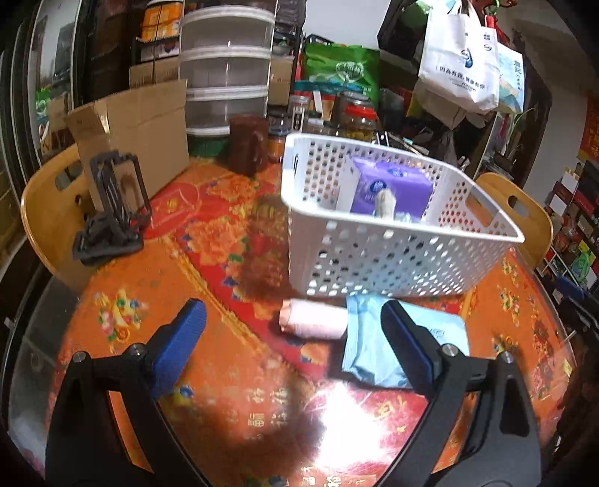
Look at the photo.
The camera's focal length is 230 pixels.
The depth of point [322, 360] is 19.7 centimeters.
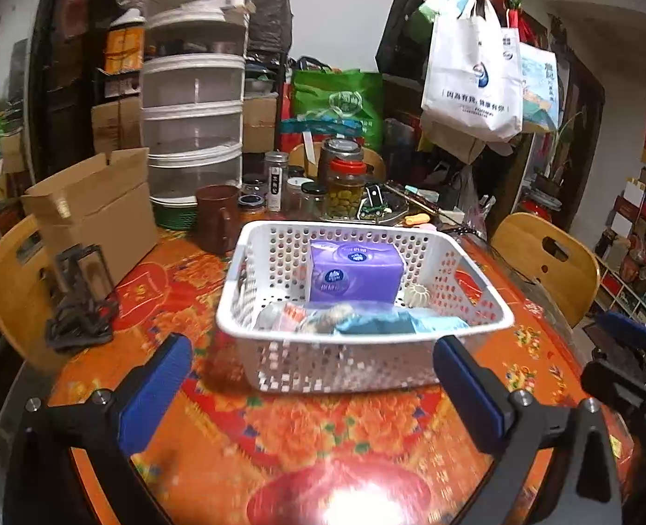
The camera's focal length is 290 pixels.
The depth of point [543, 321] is 45.0 centimeters.
